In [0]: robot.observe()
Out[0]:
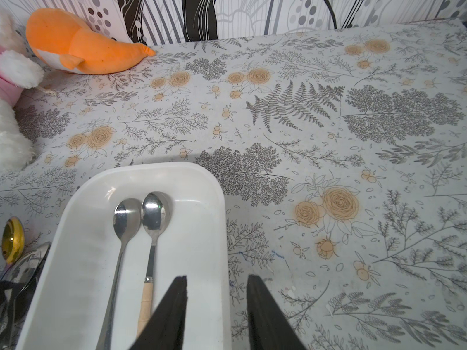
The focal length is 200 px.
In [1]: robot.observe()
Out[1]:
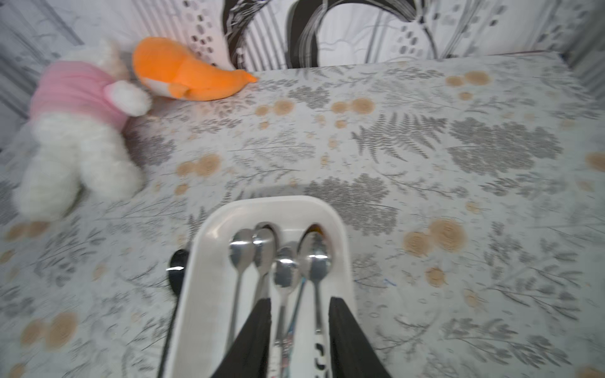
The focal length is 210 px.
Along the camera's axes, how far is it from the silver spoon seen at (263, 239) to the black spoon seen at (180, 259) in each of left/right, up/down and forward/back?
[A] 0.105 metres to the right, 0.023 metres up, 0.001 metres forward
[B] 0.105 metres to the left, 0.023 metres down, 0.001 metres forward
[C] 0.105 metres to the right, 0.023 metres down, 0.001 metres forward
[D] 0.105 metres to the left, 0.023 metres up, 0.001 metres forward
B
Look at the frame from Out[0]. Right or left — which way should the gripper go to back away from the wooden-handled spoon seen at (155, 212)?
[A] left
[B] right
B
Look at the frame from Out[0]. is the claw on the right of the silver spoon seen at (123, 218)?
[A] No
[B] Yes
B
